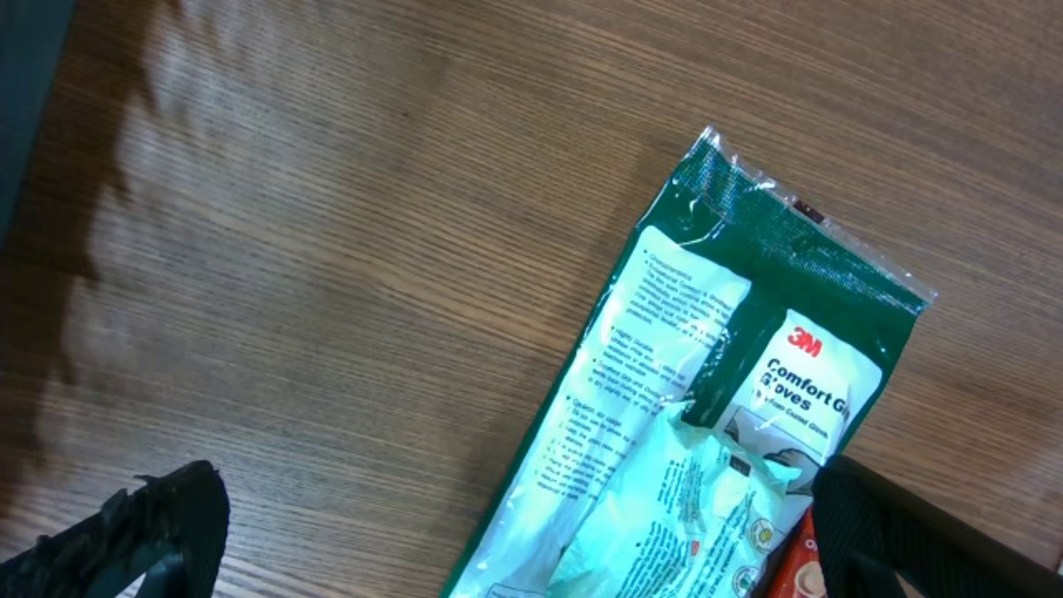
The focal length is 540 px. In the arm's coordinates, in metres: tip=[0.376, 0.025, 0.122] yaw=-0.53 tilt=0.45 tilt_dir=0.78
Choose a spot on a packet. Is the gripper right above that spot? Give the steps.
Packet: at (739, 271)
Going straight down, the gripper lands at: (491, 371)
Offset right in the picture ≈ 0.103 m
Offset up in the picture ≈ 0.043 m
Picture right, in the arm's axes = (cos(yaw), sin(yaw)) = (cos(-0.53), sin(-0.53)) = (0.863, -0.506)
Picture up, in the arm's axes = (-sin(yaw), cos(yaw)) = (0.506, 0.863)
Move = offset right × picture right + offset up × picture up = 0.103 × (0.863, -0.506) + 0.043 × (0.506, 0.863) = (0.111, -0.015) m
Target = tip + move = (0.376, 0.025) + (0.111, -0.015) = (0.487, 0.010) m
Length of the move = √(0.111² + (-0.015)²) = 0.112 m
Lined up (within 0.02 m)? 0.112 ≥ 0.02, so no
